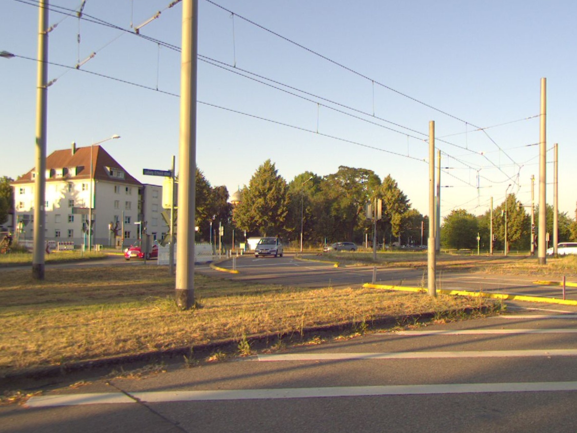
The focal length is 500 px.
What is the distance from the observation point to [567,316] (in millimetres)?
8508

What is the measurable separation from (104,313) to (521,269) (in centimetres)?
1612

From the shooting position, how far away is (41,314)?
321 inches

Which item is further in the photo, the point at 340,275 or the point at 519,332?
the point at 340,275

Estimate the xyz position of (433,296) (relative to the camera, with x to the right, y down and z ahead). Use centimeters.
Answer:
(271, 143, 940)

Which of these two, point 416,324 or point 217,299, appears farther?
point 217,299

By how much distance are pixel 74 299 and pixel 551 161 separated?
129 ft

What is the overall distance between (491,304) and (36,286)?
1036 cm

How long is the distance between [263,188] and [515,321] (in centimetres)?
6108

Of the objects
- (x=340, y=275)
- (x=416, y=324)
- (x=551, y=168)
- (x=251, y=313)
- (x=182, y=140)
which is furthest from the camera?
(x=551, y=168)

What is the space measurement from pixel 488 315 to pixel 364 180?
234 ft

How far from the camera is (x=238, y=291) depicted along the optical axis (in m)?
11.6

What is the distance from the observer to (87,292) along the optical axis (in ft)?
37.1

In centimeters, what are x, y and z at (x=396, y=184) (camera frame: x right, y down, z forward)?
(1644, -465, 7702)

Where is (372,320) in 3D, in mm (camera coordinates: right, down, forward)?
(1262, 1518, 7595)

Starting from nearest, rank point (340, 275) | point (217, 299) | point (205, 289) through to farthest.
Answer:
point (217, 299), point (205, 289), point (340, 275)

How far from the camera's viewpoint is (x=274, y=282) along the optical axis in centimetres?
1331

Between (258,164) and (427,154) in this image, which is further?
(258,164)

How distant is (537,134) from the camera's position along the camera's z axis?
24.2m

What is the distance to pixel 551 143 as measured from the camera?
39.8 metres

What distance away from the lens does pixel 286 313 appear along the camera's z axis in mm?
7159

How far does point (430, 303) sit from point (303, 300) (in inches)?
85.4

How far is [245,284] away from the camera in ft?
42.5
